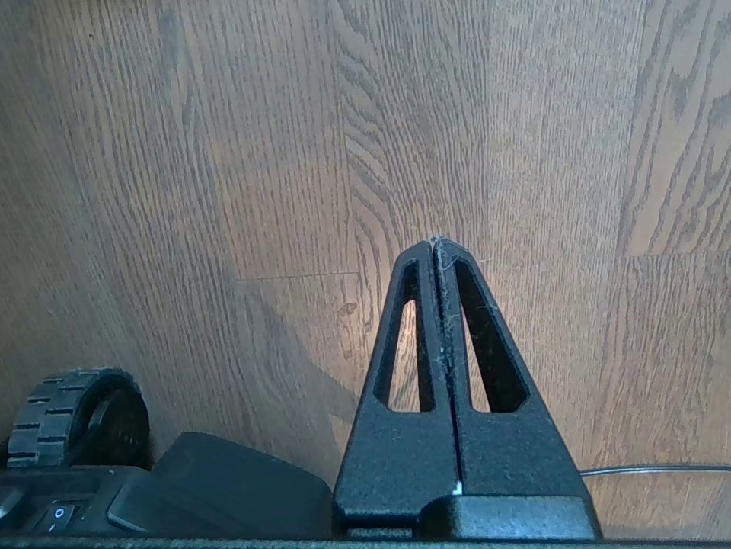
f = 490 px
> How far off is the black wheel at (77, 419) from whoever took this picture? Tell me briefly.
44.9 cm from the camera.
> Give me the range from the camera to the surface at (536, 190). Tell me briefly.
Depth: 43.4 cm.
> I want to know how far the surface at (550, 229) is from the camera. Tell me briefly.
44.6 cm, roughly.
